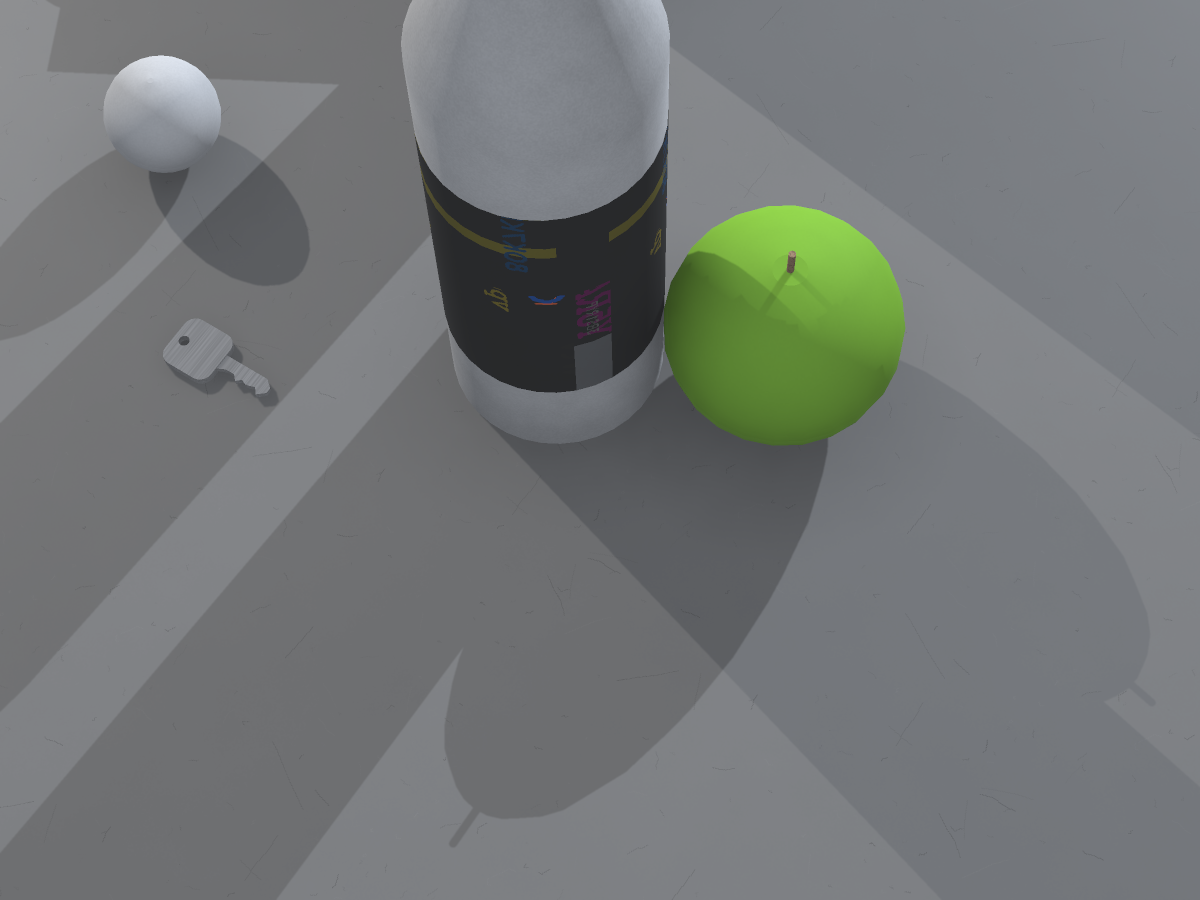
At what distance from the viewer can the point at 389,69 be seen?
0.830m

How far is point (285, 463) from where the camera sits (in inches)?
29.85

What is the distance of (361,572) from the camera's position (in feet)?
2.428

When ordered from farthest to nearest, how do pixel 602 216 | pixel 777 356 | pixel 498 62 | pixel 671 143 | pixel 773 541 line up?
pixel 671 143
pixel 773 541
pixel 777 356
pixel 602 216
pixel 498 62

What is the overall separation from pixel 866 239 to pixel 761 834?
0.201 m

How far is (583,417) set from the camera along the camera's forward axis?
744mm

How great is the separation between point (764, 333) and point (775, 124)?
0.481ft

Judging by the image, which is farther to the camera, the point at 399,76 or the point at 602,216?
the point at 399,76

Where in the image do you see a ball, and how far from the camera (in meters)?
(162,114), 0.776 meters

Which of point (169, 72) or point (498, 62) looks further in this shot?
point (169, 72)

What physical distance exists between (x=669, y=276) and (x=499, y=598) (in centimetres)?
13.9

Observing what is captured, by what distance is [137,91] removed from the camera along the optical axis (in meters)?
0.776

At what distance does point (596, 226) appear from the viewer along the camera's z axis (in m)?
0.634

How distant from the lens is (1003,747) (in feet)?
2.327

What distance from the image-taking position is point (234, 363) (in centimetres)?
77.2

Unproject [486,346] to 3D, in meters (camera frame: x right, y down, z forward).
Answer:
(-0.037, -0.034, 0.708)

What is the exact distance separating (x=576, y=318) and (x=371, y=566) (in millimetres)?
125

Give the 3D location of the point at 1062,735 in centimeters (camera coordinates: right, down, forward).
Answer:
(15.3, 9.4, 71.1)
